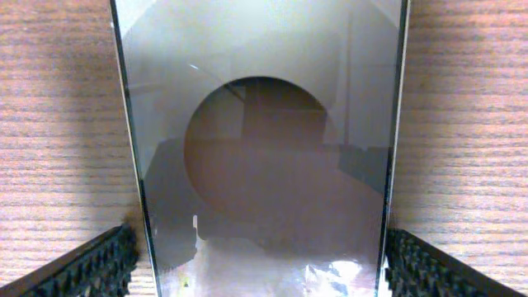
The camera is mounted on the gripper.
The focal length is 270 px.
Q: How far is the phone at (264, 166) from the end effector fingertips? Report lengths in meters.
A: roughly 0.029 m
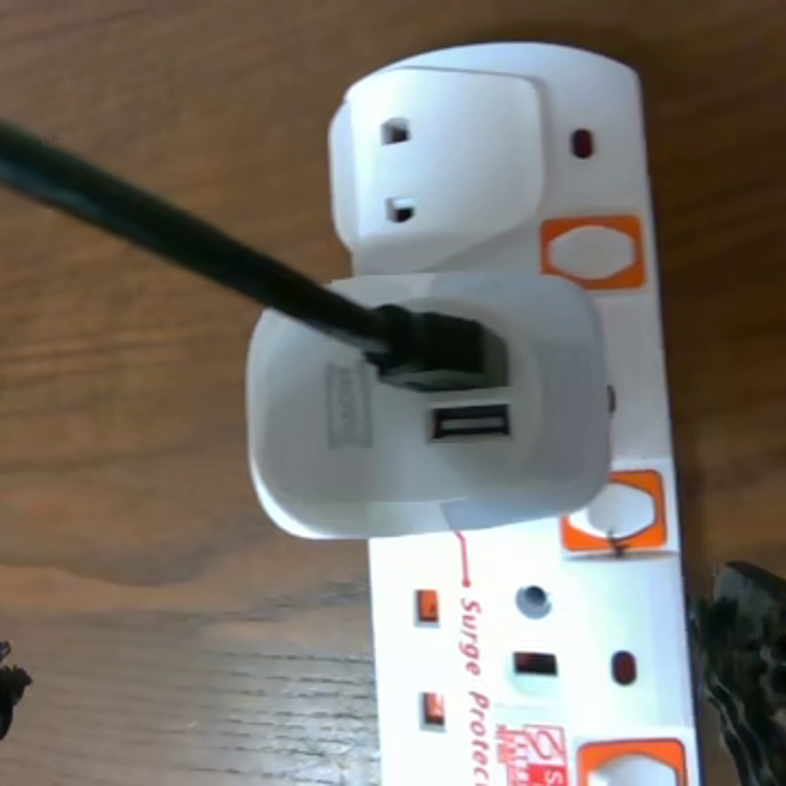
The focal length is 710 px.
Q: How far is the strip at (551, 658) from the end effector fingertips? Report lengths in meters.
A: roughly 0.073 m
